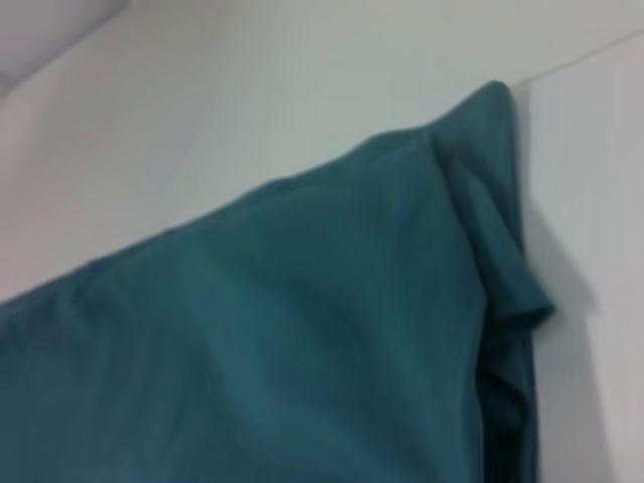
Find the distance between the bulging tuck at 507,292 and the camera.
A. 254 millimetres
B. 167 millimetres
A

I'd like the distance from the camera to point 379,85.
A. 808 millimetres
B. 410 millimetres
B

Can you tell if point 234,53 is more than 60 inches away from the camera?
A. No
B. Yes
A

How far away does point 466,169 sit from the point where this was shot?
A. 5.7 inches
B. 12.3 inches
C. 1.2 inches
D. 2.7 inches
B

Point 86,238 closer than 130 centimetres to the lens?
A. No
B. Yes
B

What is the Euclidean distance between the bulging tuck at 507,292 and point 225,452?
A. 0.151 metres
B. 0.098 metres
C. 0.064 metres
A

